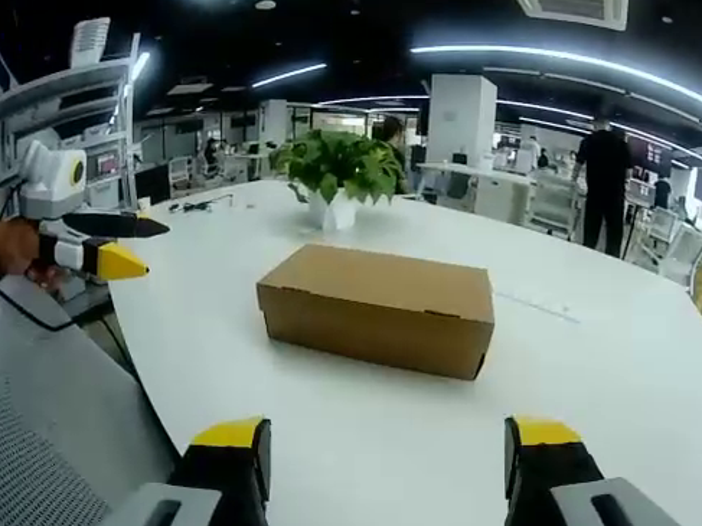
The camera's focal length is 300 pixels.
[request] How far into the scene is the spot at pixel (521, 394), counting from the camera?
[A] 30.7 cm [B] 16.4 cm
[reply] A
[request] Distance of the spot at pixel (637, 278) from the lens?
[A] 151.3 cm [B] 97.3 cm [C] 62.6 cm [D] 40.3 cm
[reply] C
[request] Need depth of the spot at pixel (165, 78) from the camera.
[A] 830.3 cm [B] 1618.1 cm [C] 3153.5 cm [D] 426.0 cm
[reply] D
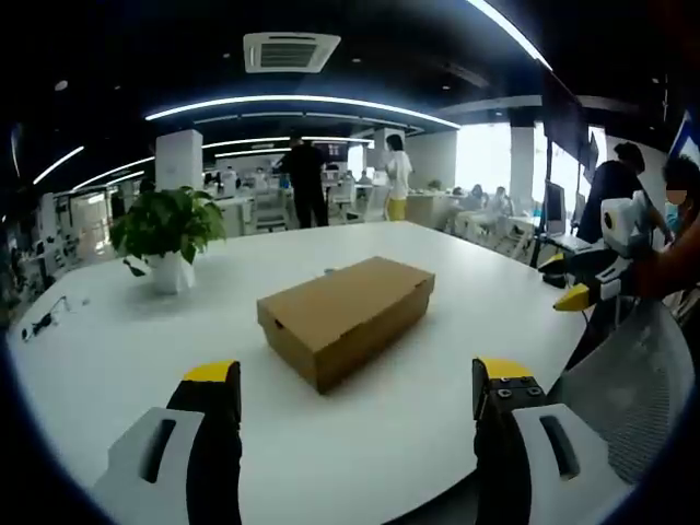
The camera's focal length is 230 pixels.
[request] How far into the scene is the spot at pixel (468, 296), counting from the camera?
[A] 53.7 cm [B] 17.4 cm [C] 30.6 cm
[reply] A
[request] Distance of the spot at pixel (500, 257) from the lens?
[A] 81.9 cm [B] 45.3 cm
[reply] A
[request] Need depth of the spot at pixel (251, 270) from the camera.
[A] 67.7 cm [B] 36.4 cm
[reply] A
